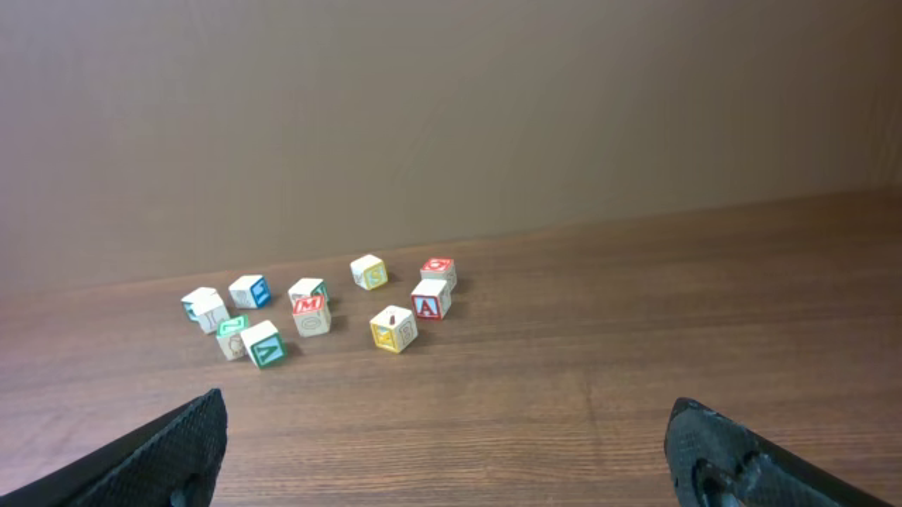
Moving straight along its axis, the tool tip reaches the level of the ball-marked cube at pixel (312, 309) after 332 mm.
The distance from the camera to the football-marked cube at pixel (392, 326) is 416 mm.
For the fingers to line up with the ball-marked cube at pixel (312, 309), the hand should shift 141 mm to the left.
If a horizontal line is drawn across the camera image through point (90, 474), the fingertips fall above it.
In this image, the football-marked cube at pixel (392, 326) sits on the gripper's left.
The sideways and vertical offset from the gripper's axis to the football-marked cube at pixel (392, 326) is 51 mm to the left and 163 mm down.
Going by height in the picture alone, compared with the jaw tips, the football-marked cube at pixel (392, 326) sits higher.
